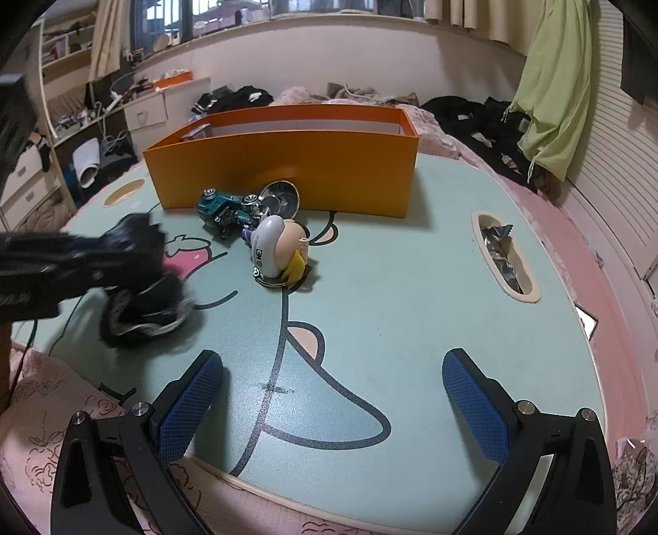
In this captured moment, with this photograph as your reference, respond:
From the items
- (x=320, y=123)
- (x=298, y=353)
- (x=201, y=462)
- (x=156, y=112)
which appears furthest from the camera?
(x=156, y=112)

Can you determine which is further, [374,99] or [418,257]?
[374,99]

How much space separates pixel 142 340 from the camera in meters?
0.119

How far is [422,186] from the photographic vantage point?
0.242 meters

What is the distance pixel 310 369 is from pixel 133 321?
0.100 meters

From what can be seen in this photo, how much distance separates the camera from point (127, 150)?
118.9 cm

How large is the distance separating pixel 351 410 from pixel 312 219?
0.142 meters

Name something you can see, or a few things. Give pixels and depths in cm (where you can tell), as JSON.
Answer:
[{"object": "long cut-out", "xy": [503, 256], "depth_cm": 17.1}, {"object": "floral pink cloth", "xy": [57, 404]}]

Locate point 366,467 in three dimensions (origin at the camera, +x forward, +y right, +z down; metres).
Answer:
(0.081, 0.015, 0.079)

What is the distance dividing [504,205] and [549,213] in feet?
2.310

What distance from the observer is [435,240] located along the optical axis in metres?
0.181

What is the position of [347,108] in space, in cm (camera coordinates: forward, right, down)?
(25.2, 2.0, -17.6)

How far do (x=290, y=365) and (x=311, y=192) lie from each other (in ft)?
0.436

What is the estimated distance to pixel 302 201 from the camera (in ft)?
0.671

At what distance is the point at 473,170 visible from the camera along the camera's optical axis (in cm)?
28.7

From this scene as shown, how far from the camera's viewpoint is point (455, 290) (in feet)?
0.481

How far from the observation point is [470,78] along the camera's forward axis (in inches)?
35.82

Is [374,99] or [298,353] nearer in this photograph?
[298,353]
